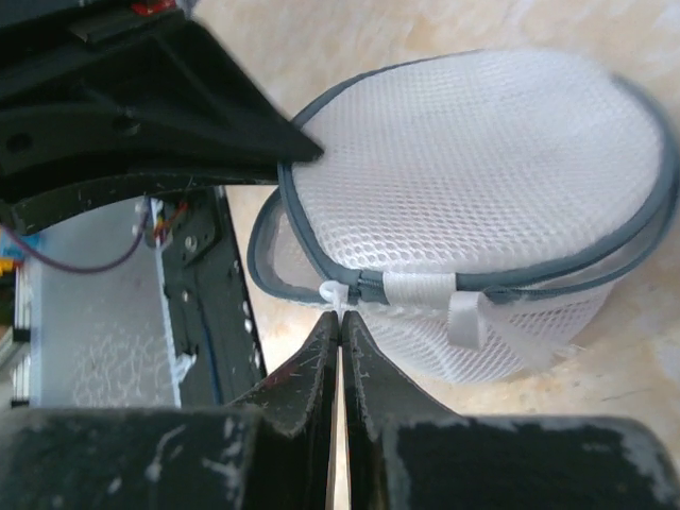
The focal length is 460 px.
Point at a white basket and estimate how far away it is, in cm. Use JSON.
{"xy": [474, 213], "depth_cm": 16.5}
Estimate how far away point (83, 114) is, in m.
0.149
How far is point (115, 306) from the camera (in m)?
0.575
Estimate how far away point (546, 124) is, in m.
0.188
